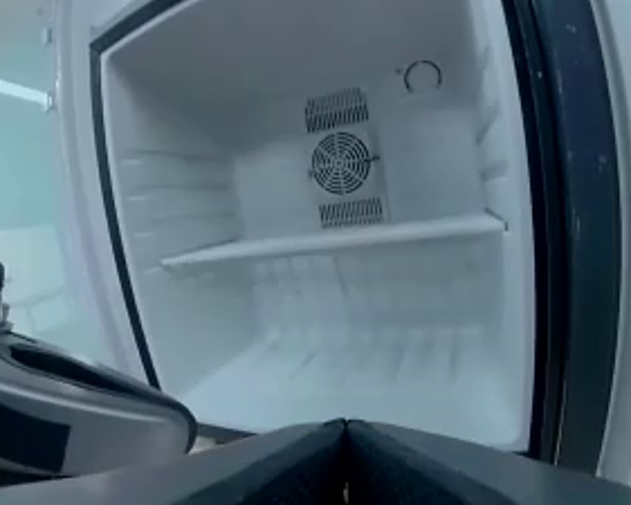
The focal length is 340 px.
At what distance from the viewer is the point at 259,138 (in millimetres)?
485

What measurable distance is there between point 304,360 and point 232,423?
141 millimetres

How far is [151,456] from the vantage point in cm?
10.9

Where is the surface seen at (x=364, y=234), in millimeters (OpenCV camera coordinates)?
(41, -15, 280)

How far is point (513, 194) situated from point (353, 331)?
12.86 inches

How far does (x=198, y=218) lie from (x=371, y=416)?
0.315 m

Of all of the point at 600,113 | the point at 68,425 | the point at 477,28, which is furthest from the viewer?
the point at 477,28

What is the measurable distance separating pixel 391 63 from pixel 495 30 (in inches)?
9.25

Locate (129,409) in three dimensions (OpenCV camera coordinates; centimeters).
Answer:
(-6.7, 5.5, 10.7)

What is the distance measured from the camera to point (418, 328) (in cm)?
44.2

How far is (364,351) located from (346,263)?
12.3cm

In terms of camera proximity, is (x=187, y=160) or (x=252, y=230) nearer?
(x=187, y=160)

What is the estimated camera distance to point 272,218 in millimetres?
498

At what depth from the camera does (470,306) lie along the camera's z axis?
1.342 feet

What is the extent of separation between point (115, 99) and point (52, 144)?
140.7 centimetres

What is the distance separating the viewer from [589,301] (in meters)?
0.138

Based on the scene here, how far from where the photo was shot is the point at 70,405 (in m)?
0.094

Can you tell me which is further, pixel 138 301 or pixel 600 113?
pixel 138 301

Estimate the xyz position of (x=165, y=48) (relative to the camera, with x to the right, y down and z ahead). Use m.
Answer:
(-0.160, -0.211, 0.313)

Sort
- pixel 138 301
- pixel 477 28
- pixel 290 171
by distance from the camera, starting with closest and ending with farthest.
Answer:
pixel 477 28 → pixel 138 301 → pixel 290 171

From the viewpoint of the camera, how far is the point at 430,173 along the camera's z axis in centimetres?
40.1

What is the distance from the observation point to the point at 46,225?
50.89 inches

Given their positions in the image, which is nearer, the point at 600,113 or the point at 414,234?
the point at 600,113
